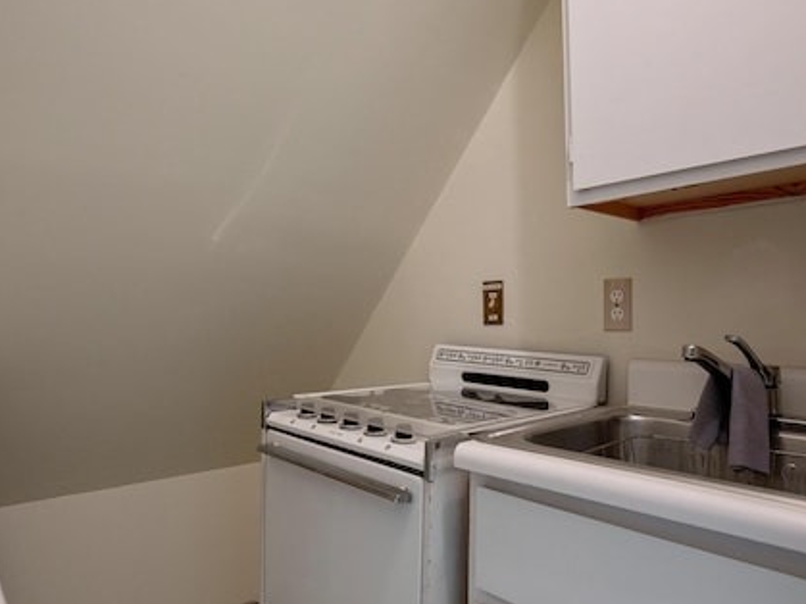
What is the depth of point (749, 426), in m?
1.055
